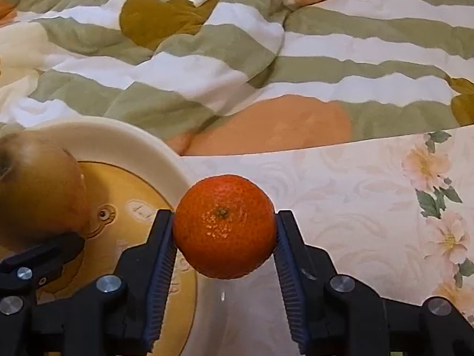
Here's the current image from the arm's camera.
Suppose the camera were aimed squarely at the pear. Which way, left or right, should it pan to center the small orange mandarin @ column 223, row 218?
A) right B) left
A
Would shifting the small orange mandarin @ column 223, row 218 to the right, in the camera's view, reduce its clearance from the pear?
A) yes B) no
B
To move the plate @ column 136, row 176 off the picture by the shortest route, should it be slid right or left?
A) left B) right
A
